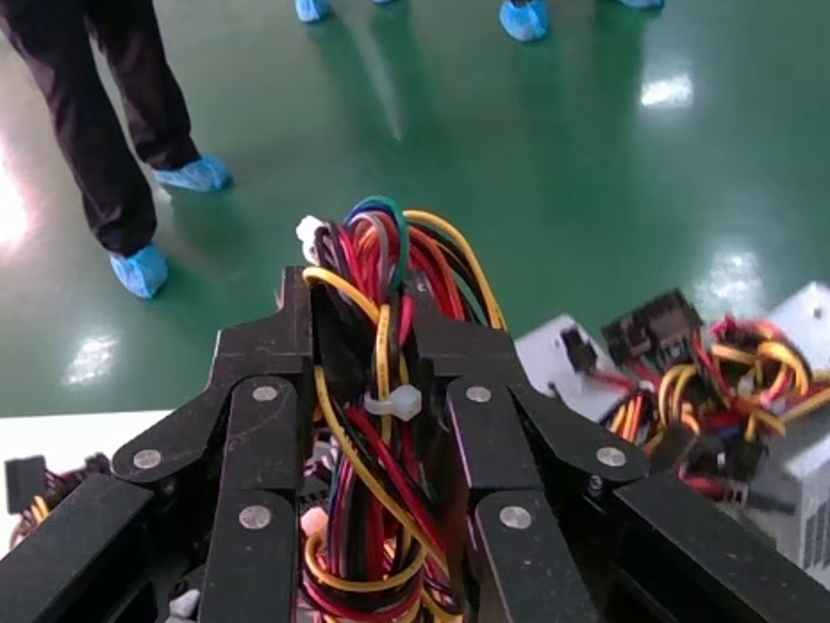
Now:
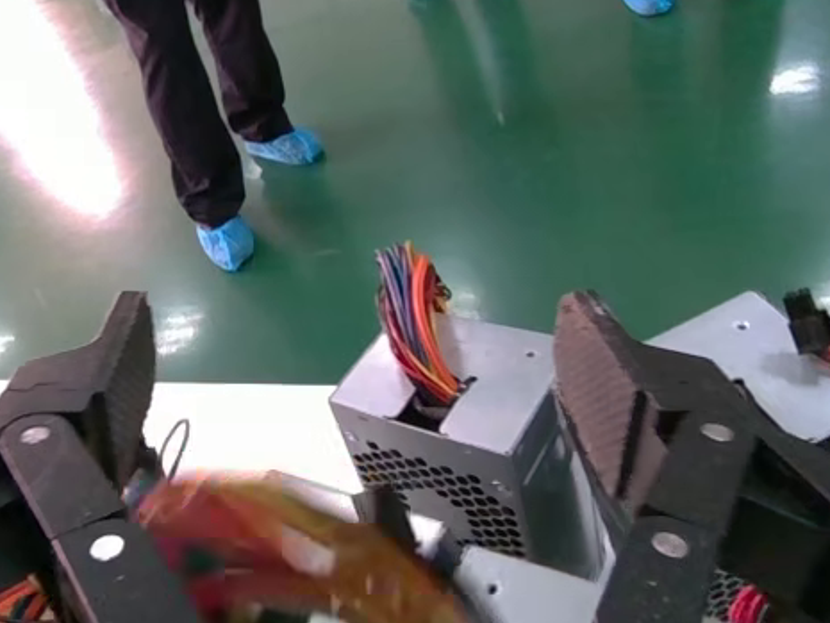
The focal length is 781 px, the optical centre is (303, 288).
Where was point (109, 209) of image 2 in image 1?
[19, 241]
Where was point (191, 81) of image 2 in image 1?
[100, 115]
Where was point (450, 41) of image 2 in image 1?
[347, 68]
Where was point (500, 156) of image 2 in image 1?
[399, 177]
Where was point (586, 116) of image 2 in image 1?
[475, 137]
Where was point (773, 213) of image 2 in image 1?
[642, 222]
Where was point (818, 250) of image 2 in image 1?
[681, 255]
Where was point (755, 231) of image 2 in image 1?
[628, 239]
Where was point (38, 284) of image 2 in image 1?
out of view
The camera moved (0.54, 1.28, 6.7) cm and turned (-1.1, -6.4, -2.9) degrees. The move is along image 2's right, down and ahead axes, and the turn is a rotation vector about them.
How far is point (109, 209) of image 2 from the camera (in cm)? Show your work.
In image 1: (19, 241)
Lens distortion: small
Corrected for the turn = (19, 241) rotated by (1.1, 6.4, 2.9) degrees = (117, 216)
Parallax in x = 117 - 109 = 8 px, too small to triangulate
Depth ≈ 231.8 cm
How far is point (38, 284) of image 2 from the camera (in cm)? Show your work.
In image 1: out of view, so can't triangulate
Depth ≈ 215.1 cm
